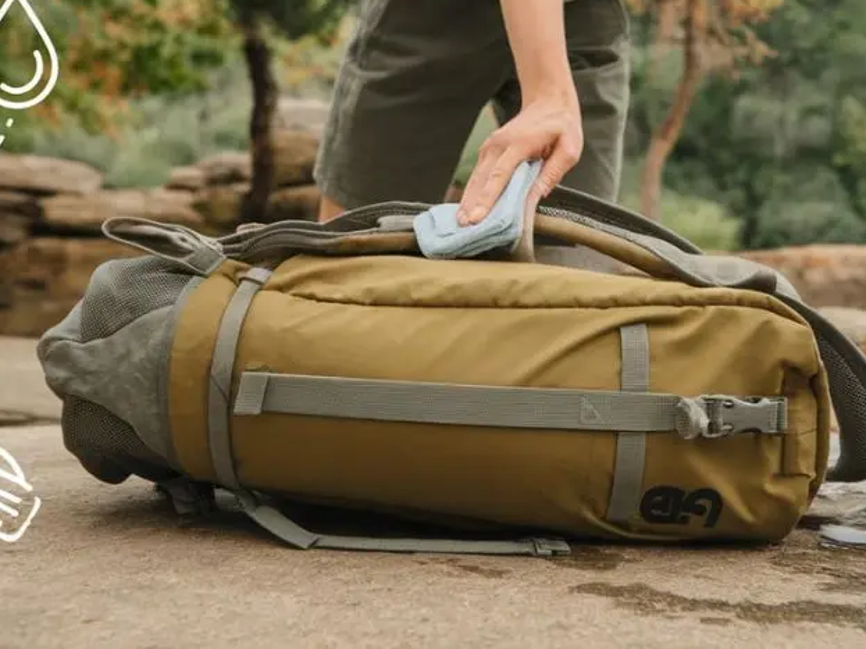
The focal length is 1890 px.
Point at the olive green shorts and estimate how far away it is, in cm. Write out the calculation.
Pixel: (452, 84)
Edge pixels: (332, 103), (626, 60)
Size in the image = √((626 − 332)² + (103 − 60)²) = 297 px
Actual size ≈ 31.6 cm
Depth = focal length × actual size ÷ size in the image = 1890 × 31.6 ÷ 297 = 201.1 cm
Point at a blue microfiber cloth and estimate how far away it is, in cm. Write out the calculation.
Pixel: (488, 227)
Edge pixels: (421, 252), (542, 166)
Size in the image = √((542 − 421)² + (252 − 166)²) = 148 px
Actual size ≈ 12.4 cm
Depth = focal length × actual size ÷ size in the image = 1890 × 12.4 ÷ 148 = 158.4 cm
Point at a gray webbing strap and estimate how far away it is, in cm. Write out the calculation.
Pixel: (510, 406)
Edge pixels: (238, 393), (784, 419)
Size in the image = √((784 − 238)² + (419 − 393)²) = 547 px
Actual size ≈ 43.1 cm
Depth = focal length × actual size ÷ size in the image = 1890 × 43.1 ÷ 547 = 148.9 cm
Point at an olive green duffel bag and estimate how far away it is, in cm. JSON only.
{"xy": [474, 382], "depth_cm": 149.0}
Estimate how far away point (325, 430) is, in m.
1.495
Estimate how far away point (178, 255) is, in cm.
157.4
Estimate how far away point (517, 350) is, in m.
1.503
